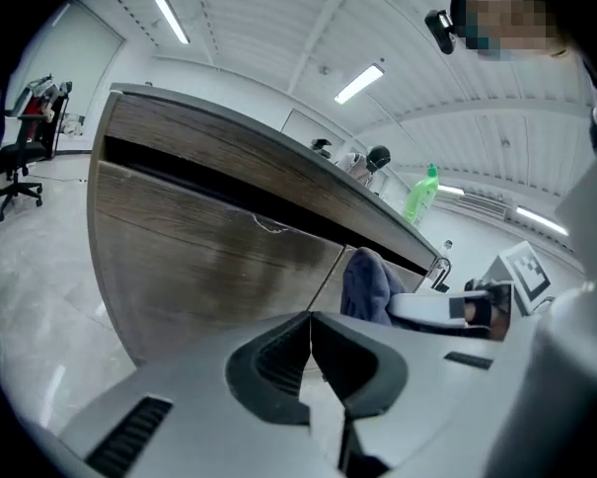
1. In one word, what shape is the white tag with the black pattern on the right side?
Square
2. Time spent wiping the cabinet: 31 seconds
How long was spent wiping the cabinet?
Wiping the cabinet took 31 seconds.
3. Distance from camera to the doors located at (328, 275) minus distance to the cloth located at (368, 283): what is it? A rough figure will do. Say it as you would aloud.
four inches
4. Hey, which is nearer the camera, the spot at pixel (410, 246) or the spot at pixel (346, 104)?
the spot at pixel (410, 246)
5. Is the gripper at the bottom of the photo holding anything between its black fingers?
No, the gripper's black fingers don't appear to be holding anything.
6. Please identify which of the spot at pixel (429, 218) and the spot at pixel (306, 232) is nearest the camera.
the spot at pixel (306, 232)
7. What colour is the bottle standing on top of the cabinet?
The bottle is bright green.
